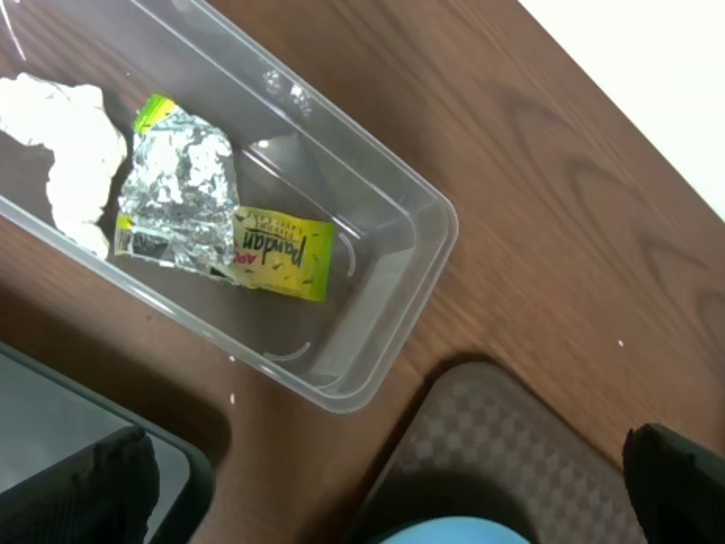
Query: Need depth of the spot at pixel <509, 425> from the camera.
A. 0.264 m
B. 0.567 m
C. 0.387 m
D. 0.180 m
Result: C
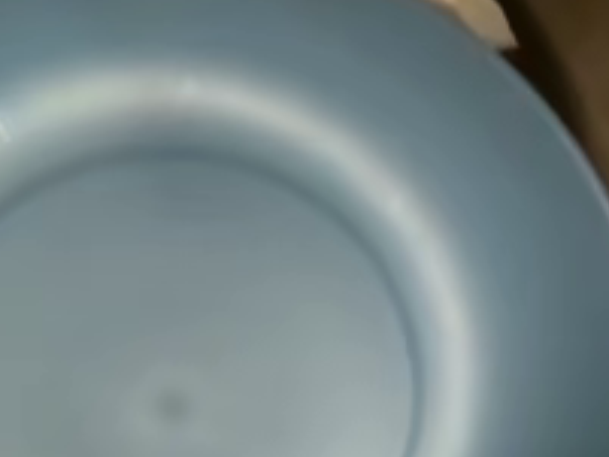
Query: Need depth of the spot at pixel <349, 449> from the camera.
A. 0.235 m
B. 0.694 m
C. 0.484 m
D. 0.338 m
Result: A
